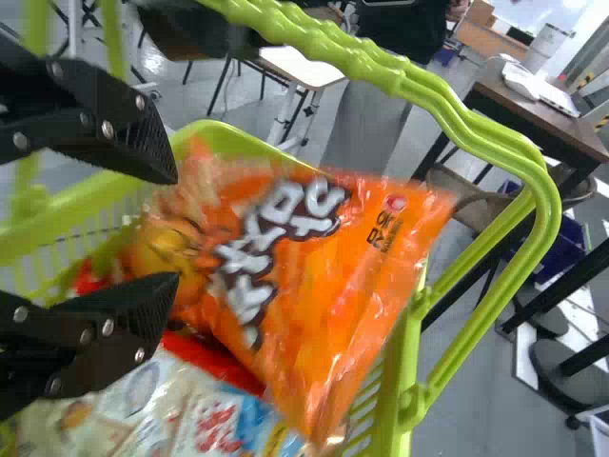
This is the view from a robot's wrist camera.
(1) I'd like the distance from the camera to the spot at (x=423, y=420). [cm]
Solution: The spot at (x=423, y=420) is at a depth of 130.0 centimetres.
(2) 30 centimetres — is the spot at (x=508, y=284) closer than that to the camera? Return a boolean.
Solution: true
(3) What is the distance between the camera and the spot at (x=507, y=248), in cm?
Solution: The distance from the camera to the spot at (x=507, y=248) is 109.3 centimetres.
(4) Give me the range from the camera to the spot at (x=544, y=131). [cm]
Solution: In camera coordinates, the spot at (x=544, y=131) has a depth of 86.3 centimetres.
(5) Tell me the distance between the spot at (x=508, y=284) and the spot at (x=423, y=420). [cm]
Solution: Measured point to point, the spot at (x=508, y=284) and the spot at (x=423, y=420) are 131.2 centimetres apart.
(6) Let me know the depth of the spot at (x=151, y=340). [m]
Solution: The spot at (x=151, y=340) is at a depth of 0.148 metres.
